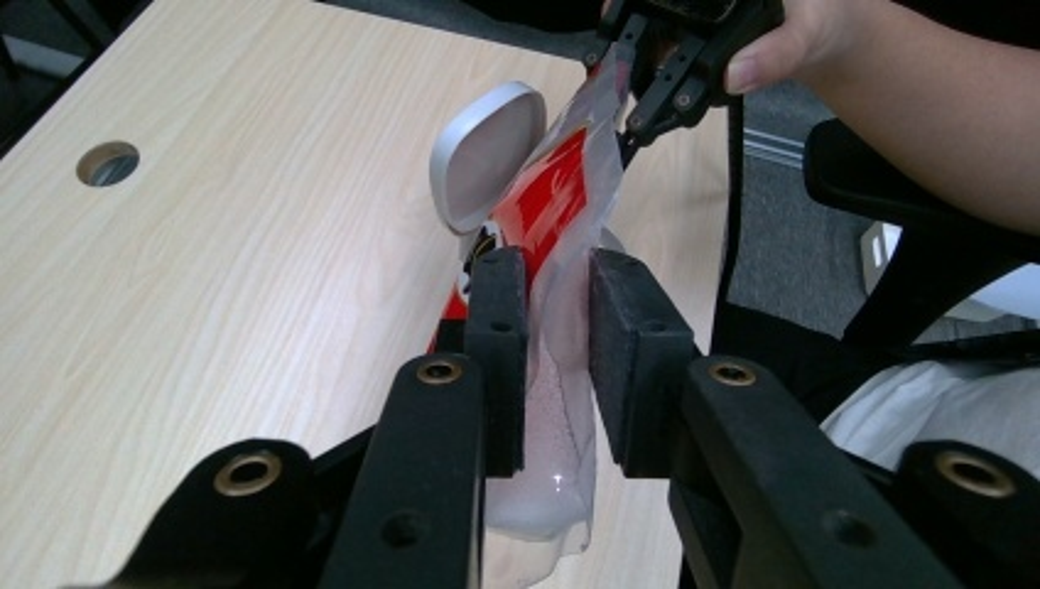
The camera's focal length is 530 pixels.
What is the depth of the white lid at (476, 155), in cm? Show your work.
Real size: about 7.4 cm
Endpoints: (438, 211), (525, 86)
Size in pixels = sqrt((525 - 438)^2 + (211 - 86)^2) = 152 px
Distance from the camera = focal length * real size / size in pixels = 530 * 7.4 / 152 = 25.8 cm
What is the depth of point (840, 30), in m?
0.295
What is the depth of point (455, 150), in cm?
24.5
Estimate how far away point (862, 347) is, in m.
0.489
